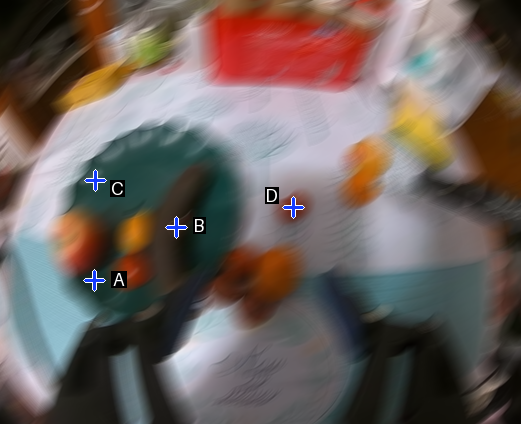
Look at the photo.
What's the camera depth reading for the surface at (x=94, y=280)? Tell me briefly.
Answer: Somewhere near 161 millimetres.
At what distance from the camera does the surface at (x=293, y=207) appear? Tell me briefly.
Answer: About 204 millimetres.
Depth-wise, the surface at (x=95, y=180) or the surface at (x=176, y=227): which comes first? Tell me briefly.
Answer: Closer: the surface at (x=176, y=227)
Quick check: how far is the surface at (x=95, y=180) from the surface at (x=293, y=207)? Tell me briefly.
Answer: Somewhere around 264 millimetres.
